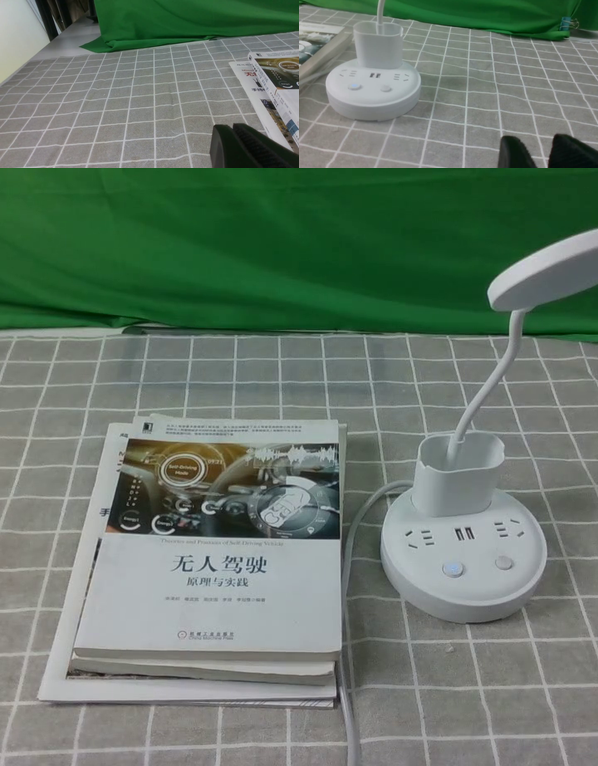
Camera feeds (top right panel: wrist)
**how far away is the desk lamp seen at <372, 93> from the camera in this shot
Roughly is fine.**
About 34 cm

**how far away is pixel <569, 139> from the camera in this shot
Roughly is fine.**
About 11 cm

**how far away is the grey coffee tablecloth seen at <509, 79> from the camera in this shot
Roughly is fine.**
About 47 cm

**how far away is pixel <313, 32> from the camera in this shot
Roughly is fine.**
About 45 cm

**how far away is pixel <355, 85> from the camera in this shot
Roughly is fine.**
About 35 cm

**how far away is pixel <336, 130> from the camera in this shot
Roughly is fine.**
About 32 cm

